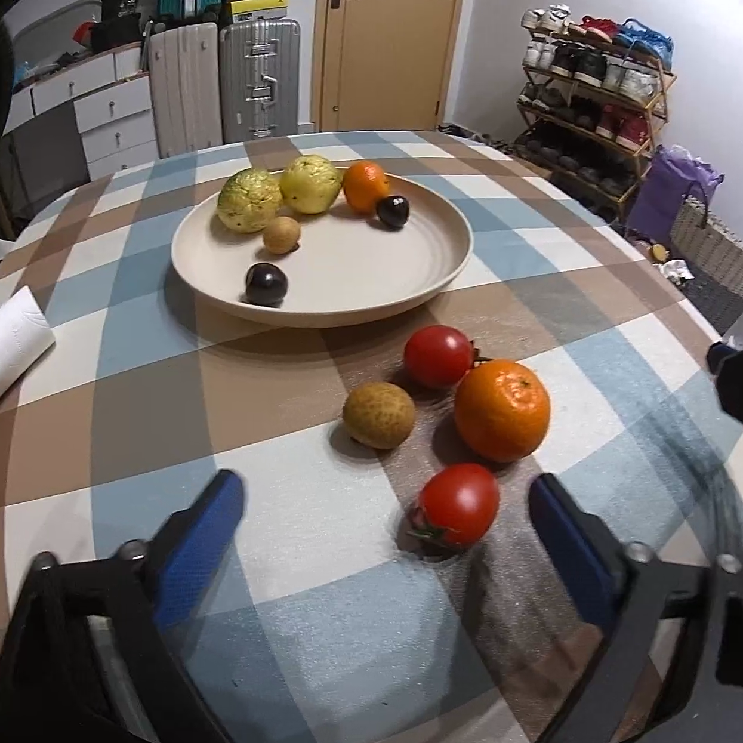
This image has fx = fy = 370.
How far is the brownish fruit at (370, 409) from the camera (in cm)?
13.7
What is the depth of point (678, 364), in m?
0.21
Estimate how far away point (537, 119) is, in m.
1.40
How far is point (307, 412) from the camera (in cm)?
15.7
